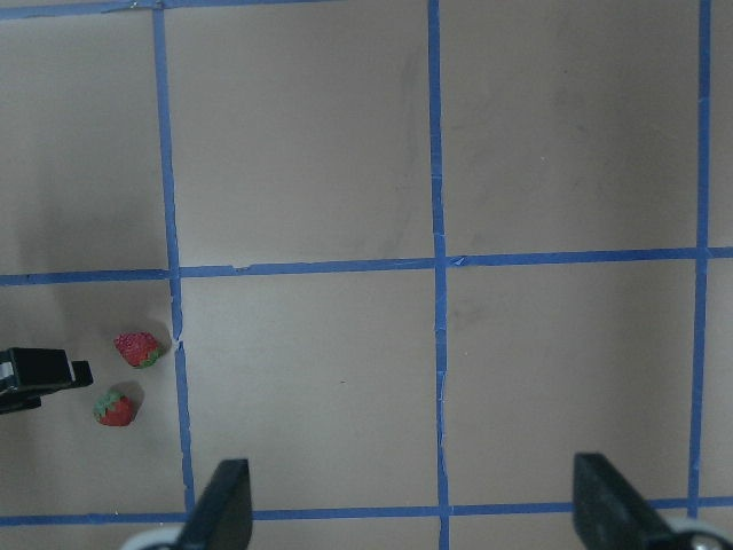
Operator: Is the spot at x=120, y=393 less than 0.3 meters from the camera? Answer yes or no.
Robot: No.
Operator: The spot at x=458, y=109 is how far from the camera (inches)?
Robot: Roughly 18.4 inches from the viewpoint.
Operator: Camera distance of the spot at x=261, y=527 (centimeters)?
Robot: Estimated at 51.5 centimeters.
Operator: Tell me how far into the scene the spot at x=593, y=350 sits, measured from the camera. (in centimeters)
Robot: Roughly 48.9 centimeters.
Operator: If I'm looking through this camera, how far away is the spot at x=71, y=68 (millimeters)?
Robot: Maybe 469 millimeters.
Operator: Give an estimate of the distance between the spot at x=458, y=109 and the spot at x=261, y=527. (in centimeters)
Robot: ~43.3 centimeters
